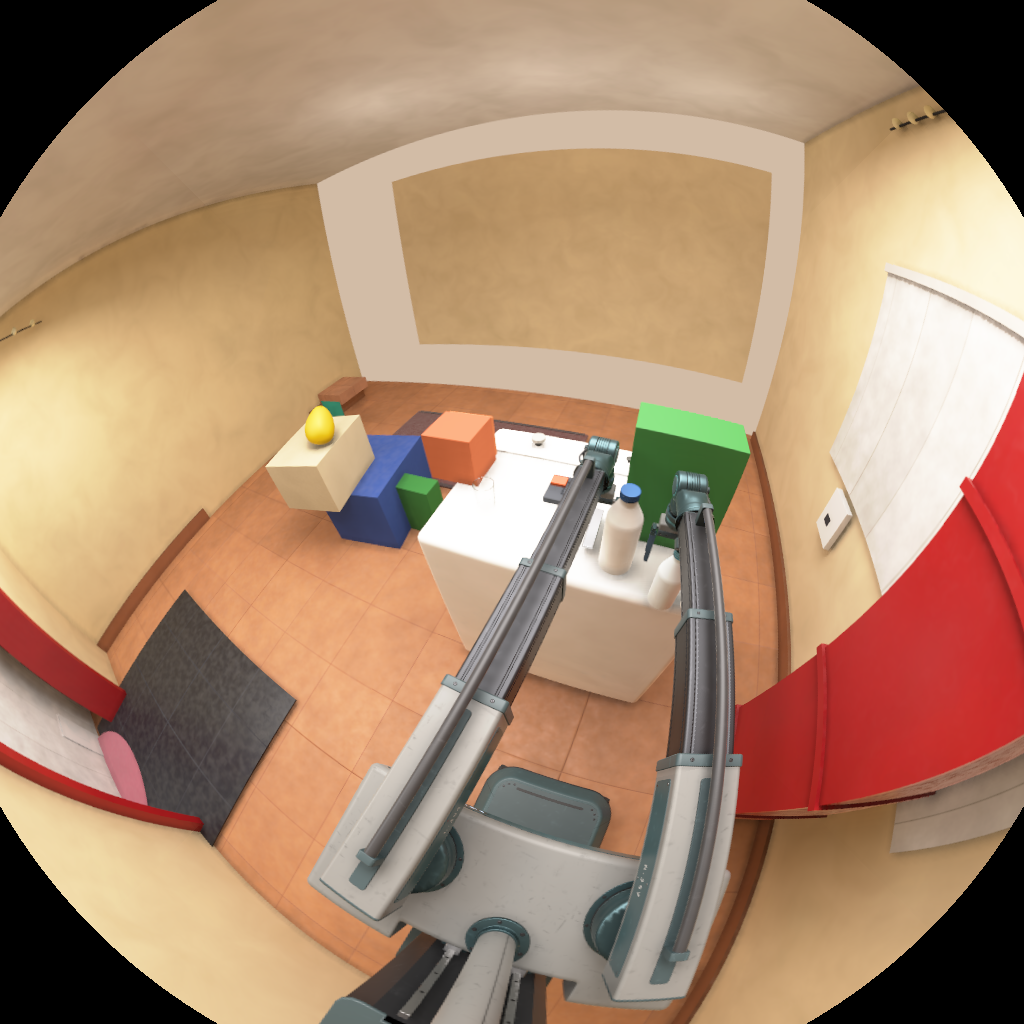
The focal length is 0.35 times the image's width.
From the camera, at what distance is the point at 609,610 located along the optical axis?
2.986ft

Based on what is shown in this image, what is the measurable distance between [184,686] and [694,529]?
274.5 cm

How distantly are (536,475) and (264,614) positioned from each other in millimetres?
1924

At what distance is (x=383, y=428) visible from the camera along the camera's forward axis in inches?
127.61

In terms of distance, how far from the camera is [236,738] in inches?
47.77

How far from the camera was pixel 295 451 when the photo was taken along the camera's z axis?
1676mm

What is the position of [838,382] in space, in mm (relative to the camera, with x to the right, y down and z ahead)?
(1710, -678, 1217)

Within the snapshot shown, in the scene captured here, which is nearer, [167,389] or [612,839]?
[612,839]

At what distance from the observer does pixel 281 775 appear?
113.5cm

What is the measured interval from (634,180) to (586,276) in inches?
54.32

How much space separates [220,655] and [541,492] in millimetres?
2173

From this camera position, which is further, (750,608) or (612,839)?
(750,608)

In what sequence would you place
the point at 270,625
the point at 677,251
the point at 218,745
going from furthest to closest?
the point at 677,251 → the point at 270,625 → the point at 218,745

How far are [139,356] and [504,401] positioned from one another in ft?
11.320

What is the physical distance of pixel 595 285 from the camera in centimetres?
360.2

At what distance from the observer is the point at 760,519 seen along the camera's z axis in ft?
6.804

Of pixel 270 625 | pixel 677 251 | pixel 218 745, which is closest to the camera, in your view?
pixel 218 745

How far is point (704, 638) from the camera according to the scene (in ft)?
1.344

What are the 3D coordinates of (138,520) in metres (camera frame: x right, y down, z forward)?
(-3.147, 0.072, 1.809)

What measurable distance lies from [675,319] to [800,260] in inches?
81.43

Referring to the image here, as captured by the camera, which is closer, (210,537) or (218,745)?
(218,745)

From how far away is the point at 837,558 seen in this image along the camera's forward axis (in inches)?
43.95

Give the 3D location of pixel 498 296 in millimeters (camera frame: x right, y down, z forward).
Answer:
(-180, -2873, 4150)
